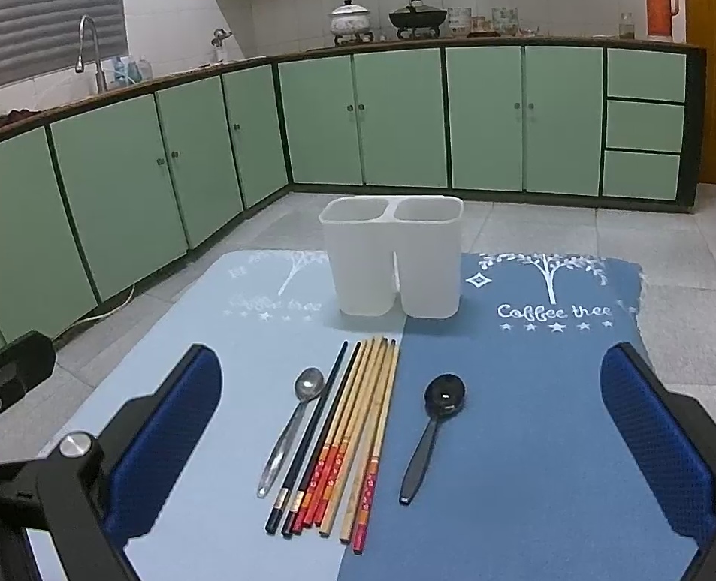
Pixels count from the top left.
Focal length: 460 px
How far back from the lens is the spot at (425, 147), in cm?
214.0
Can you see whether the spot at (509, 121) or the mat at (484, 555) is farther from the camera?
spot at (509, 121)
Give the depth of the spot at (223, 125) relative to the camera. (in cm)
200.0
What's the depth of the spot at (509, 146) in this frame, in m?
1.958
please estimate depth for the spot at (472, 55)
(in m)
1.802
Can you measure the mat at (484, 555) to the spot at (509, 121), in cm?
197.0
